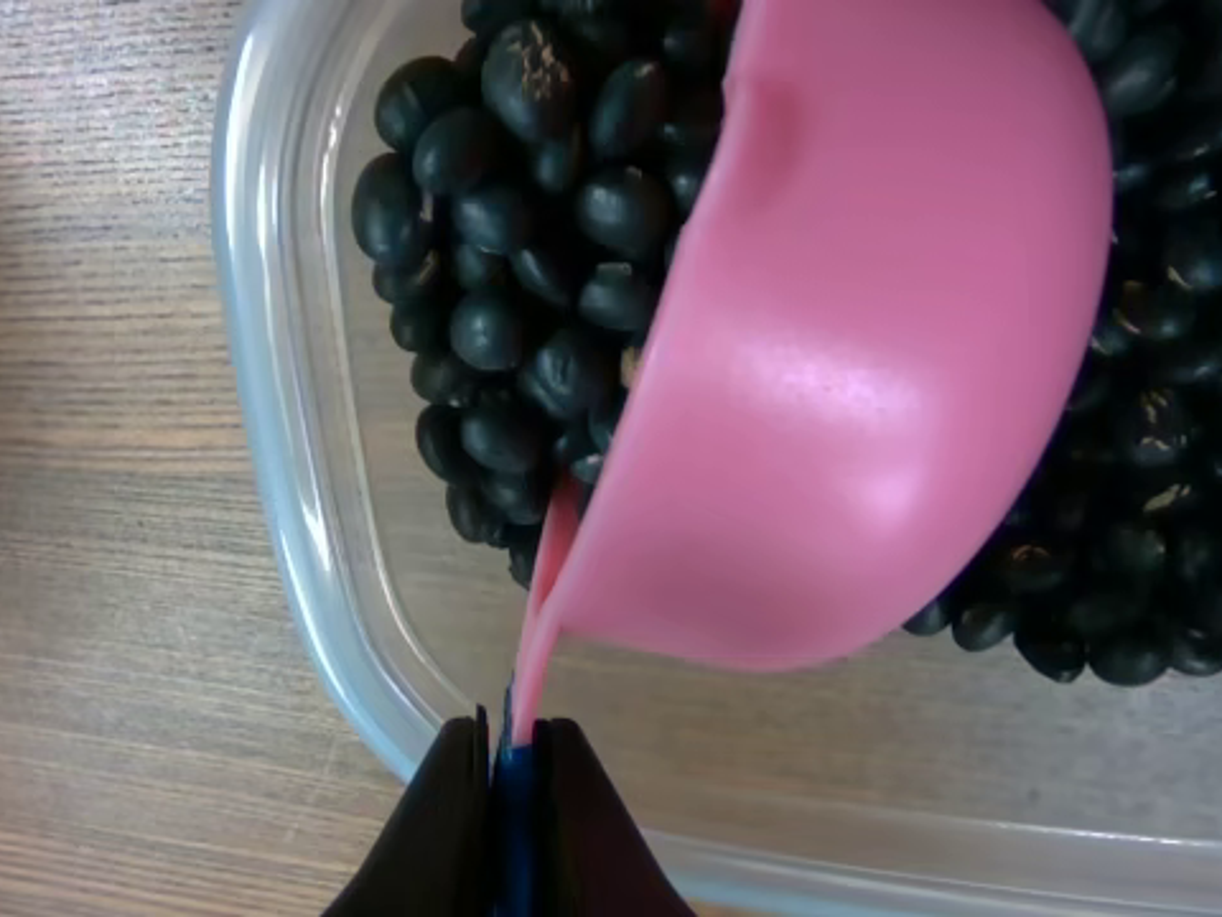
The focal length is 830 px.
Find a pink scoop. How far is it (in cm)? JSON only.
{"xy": [869, 342], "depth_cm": 7.3}
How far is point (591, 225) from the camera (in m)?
0.09
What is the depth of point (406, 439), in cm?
17.1
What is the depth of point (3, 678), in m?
0.23
